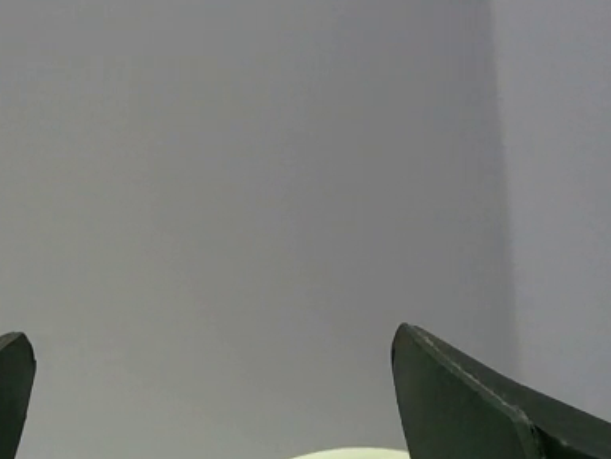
i need the depth for point (103, 369)
Answer in a sentence.
The camera is separated from point (103, 369) by 617 mm.
i need the depth for point (610, 104)
Answer in a sentence.
The camera is separated from point (610, 104) by 485 mm.
i need the depth for point (413, 434)
Answer in a sentence.
The camera is separated from point (413, 434) by 135 mm.
i need the depth for point (468, 291)
Answer in a sentence.
The camera is separated from point (468, 291) by 698 mm.
i need the depth for point (534, 84)
Answer in a sentence.
The camera is separated from point (534, 84) by 569 mm.
i need the depth for point (294, 401)
Answer in a sentence.
The camera is separated from point (294, 401) by 690 mm.
Tell me the distance from the viewpoint to point (572, 69). Answer in a sentence.
Looking through the camera, point (572, 69) is about 515 mm away.
